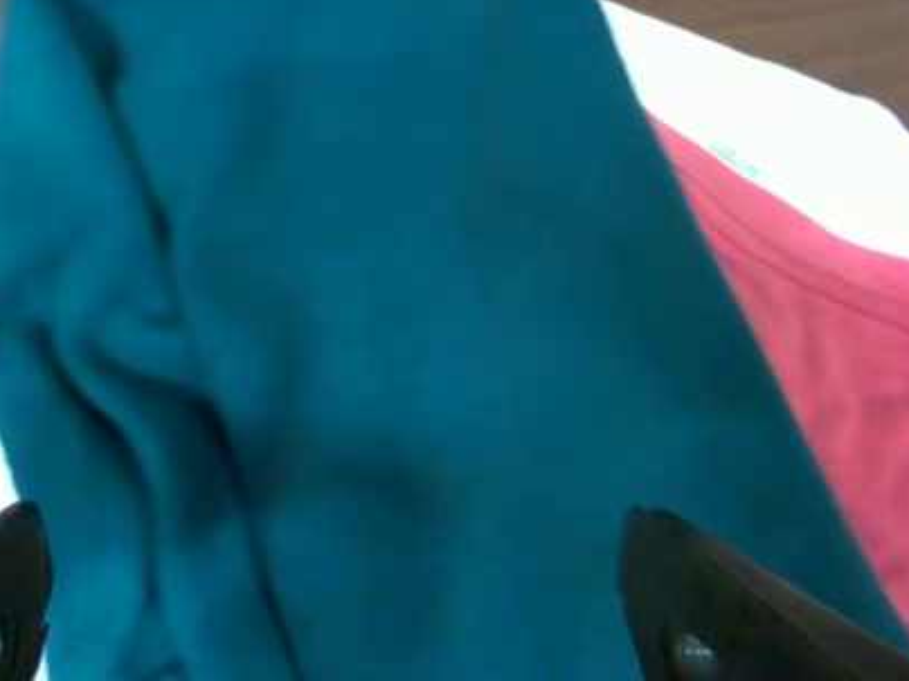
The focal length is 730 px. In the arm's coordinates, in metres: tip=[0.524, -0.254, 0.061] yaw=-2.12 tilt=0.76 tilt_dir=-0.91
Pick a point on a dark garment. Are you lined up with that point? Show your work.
Dark garment: at (361, 342)
Where the gripper would land if it went straight down: (264, 519)
Error right in the image ≈ 0.020 m
Error up in the image ≈ 0.037 m
Image right, in the arm's axes = (cos(yaw), sin(yaw)) = (cos(-2.12), sin(-2.12)) = (-0.522, -0.853)
Image up, in the arm's axes = (-sin(yaw), cos(yaw)) = (0.853, -0.522)
Move = error right × image right + error up × image up = 0.020 × (-0.522, -0.853) + 0.037 × (0.853, -0.522) = (0.021, -0.036) m
New position = tip + move = (0.524, -0.254) + (0.021, -0.036) = (0.545, -0.290) m
Distance to move = √(0.021² + (-0.036)²) = 0.042 m
Lined up (within 0.02 m)? 0.042 ≥ 0.02, so no
